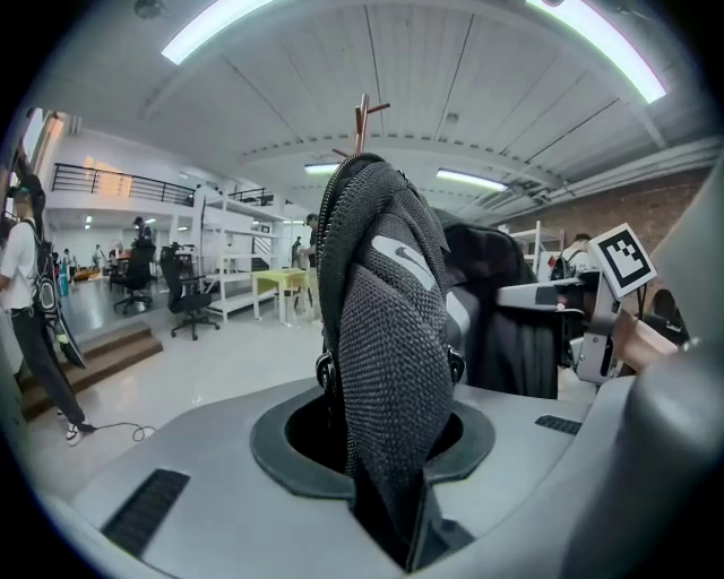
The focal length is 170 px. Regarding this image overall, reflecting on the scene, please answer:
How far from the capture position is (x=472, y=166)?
2210mm

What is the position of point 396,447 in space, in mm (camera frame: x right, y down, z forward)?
(12, 57, 48)

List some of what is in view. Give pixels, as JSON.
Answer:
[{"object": "grey mesh shoulder strap", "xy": [385, 328]}]

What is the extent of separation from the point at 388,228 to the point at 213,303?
3476 millimetres

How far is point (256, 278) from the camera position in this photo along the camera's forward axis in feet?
8.267

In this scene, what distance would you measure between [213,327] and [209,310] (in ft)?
1.839

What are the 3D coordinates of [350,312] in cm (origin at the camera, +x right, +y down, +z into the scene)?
(-0.6, 0.9, 6.7)

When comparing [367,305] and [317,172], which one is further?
[317,172]

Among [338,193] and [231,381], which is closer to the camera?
[338,193]

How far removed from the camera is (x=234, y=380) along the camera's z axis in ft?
3.974

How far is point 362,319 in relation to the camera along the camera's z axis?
6.3cm

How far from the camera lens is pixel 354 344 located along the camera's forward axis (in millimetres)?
63

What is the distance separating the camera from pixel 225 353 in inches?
60.85

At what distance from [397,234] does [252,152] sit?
384.5cm

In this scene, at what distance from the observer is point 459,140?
69.45 inches

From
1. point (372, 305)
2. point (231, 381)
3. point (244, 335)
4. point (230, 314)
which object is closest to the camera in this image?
point (372, 305)

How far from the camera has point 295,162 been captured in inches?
101.76

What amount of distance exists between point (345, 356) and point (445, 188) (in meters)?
4.435
